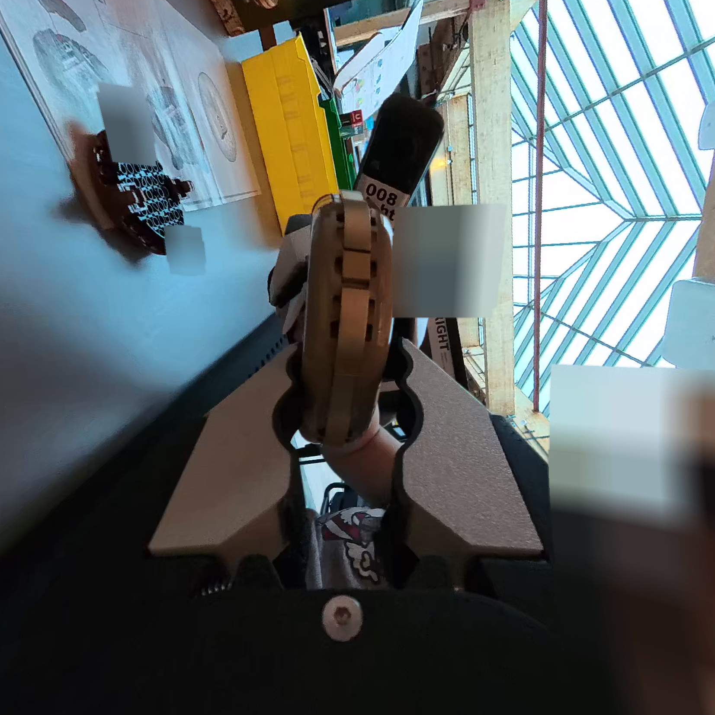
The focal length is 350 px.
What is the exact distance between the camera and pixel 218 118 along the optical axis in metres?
0.440

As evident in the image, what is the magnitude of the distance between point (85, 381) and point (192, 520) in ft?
0.538

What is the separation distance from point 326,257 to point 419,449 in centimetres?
6.4

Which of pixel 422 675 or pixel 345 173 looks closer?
pixel 422 675

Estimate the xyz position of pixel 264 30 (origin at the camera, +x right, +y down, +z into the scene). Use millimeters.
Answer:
(-202, -702, 790)

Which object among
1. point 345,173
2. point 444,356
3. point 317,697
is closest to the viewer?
point 317,697

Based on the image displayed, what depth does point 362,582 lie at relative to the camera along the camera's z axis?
14.21 inches

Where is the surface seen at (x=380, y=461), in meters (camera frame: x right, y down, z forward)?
(0.030, 0.136, 0.442)

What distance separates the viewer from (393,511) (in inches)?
3.02

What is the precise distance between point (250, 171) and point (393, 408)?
0.441 m

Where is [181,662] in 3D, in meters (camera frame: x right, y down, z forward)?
(-0.023, 0.040, 0.043)

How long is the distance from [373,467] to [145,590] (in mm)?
403

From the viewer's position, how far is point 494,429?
0.290ft

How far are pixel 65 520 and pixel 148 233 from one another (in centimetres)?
17.8

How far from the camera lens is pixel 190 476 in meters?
0.075

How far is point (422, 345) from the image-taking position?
842 mm

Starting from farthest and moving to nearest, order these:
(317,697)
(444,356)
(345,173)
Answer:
(345,173) → (444,356) → (317,697)

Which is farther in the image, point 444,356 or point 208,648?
point 444,356

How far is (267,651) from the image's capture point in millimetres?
45

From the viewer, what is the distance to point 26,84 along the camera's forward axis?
0.184m

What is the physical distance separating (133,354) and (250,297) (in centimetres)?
22.9

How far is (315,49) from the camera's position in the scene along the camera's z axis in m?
4.397
